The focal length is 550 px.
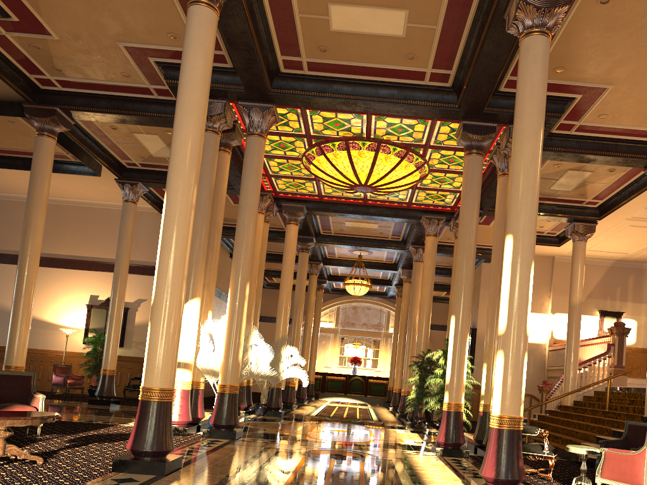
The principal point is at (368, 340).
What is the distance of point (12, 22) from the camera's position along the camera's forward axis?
8.42 meters

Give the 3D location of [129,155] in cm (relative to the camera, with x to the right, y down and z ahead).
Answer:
(-587, -454, 1346)

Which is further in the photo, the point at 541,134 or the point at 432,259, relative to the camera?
the point at 432,259

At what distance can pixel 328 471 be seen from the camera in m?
6.96

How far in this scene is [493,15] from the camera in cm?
699

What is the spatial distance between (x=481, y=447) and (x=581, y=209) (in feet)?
25.6

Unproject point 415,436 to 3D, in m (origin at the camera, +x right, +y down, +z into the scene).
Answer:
(1.13, 2.18, 12.42)

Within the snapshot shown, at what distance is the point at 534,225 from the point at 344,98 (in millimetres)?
4779

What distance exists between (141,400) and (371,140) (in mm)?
7524

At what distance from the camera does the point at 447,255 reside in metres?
19.9

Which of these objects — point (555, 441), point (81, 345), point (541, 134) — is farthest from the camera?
point (81, 345)

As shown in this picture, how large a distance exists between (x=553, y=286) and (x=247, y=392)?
11933 millimetres

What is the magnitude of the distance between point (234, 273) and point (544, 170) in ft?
24.2

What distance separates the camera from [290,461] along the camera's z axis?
24.5 ft

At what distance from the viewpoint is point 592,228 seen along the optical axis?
14822mm

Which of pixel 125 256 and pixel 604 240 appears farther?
pixel 604 240

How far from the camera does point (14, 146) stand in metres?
13.5

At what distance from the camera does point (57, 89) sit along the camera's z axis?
10.4 meters

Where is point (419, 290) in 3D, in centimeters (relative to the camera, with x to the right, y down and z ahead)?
(177, -171, 1876)

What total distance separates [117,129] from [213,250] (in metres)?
4.19

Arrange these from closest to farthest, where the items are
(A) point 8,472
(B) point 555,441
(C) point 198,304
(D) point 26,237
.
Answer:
(A) point 8,472
(C) point 198,304
(D) point 26,237
(B) point 555,441

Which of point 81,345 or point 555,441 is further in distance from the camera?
point 81,345

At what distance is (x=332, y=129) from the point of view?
1113 cm
